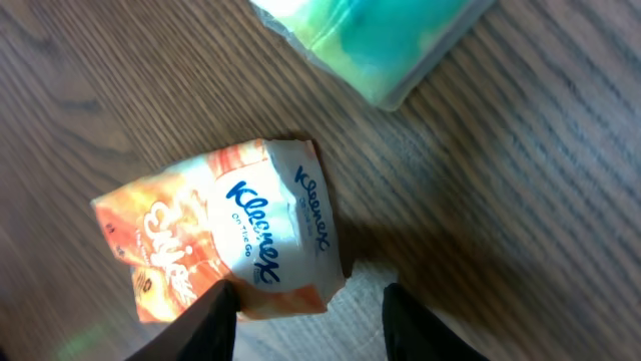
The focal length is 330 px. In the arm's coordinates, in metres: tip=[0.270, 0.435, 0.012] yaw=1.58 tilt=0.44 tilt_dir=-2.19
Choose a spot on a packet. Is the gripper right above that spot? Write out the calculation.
Packet: pixel (225, 217)
Going straight down, the gripper lands at: (316, 298)
Gap right in the image: about -0.022 m
Gap up in the image: about 0.026 m
Image right, in the arm's axes = (cos(yaw), sin(yaw)) = (cos(1.58), sin(1.58)) = (-0.009, 1.000)
Image up, in the arm's axes = (-sin(yaw), cos(yaw)) = (-1.000, -0.009)
Move = gap right * image right + gap up * image up = -0.022 * (-0.009, 1.000) + 0.026 * (-1.000, -0.009) = (-0.026, -0.022) m
Goal = tip + move = (0.270, 0.435) + (-0.026, -0.022) = (0.244, 0.413) m
Distance to move = sqrt((-0.026)^2 + (-0.022)^2) = 0.034 m
Lined up (within 0.02 m)? 0.034 >= 0.02, so no
